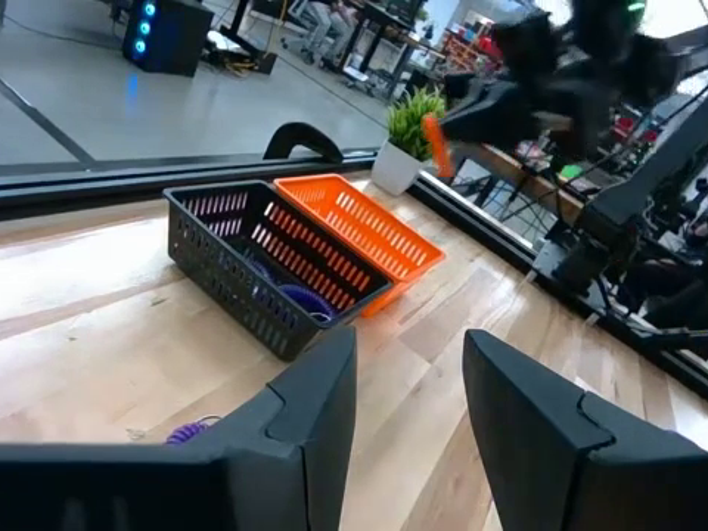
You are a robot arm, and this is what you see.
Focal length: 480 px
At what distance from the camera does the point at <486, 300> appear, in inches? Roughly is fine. It's 23 in away.
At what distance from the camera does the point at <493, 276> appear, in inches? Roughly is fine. It's 26 in away.
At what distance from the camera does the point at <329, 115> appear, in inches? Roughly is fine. It's 164 in away.
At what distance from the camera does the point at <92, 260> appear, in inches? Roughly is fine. It's 13 in away.
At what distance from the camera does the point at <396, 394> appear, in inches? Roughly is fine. It's 14 in away.
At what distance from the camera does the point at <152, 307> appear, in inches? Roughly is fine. It's 13 in away.
